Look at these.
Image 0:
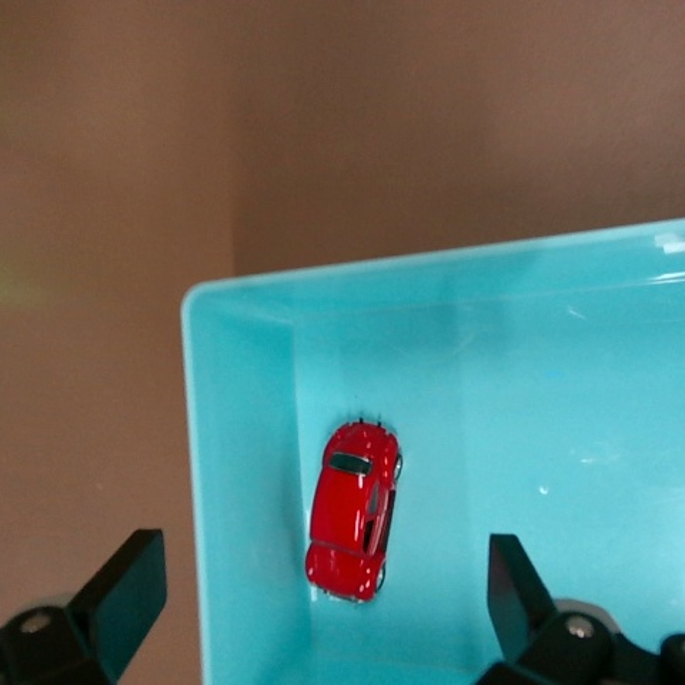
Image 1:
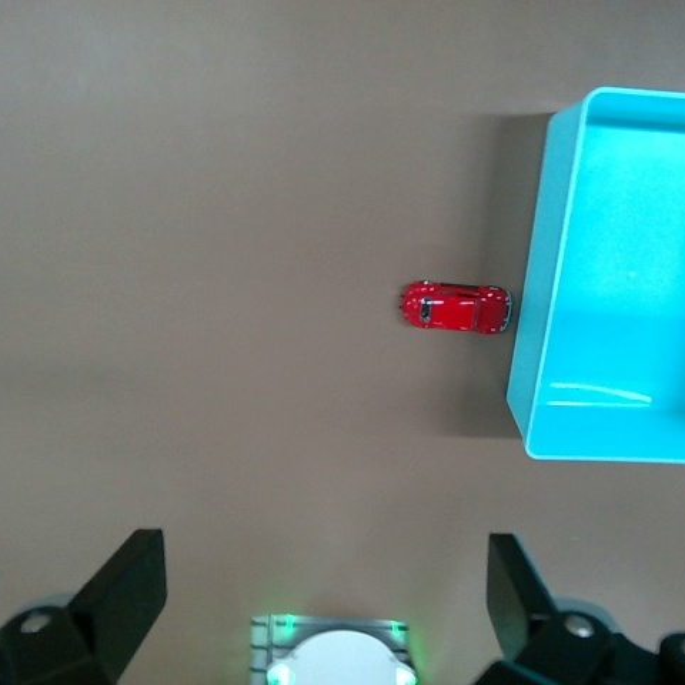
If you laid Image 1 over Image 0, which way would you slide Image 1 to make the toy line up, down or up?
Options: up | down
down
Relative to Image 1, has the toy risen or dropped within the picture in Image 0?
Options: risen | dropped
dropped
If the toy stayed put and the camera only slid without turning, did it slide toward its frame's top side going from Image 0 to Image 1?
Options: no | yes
no
